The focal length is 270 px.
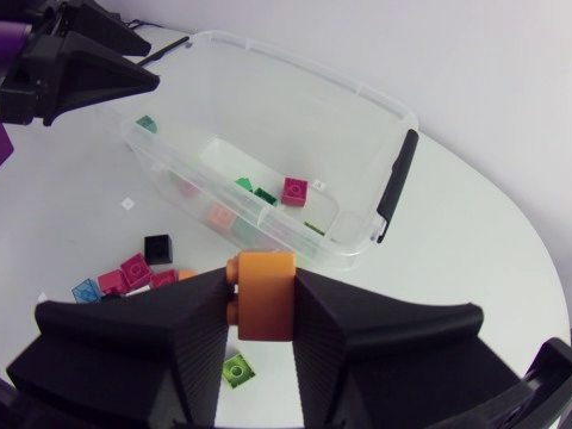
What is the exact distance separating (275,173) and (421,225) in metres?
0.24

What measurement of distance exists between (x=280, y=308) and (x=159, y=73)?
28.9 cm

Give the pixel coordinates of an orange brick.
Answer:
(265, 286)

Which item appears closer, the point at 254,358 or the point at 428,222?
the point at 254,358

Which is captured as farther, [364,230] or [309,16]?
[309,16]

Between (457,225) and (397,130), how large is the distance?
0.26m

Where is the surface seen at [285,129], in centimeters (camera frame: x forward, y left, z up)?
(33.8, 0.0, 11.0)

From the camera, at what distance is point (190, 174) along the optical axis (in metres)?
0.18

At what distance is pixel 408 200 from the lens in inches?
16.19

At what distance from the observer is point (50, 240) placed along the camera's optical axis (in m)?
0.29

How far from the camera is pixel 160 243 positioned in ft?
0.99

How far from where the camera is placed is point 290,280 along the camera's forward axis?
0.280 feet

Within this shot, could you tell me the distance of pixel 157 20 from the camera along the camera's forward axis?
62.8cm

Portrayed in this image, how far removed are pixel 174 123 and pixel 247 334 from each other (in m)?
0.32

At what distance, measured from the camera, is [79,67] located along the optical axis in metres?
0.10

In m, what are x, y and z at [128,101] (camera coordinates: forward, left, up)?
(0.236, 0.167, 0.120)

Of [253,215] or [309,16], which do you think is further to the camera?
[309,16]

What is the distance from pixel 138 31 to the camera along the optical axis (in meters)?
0.62
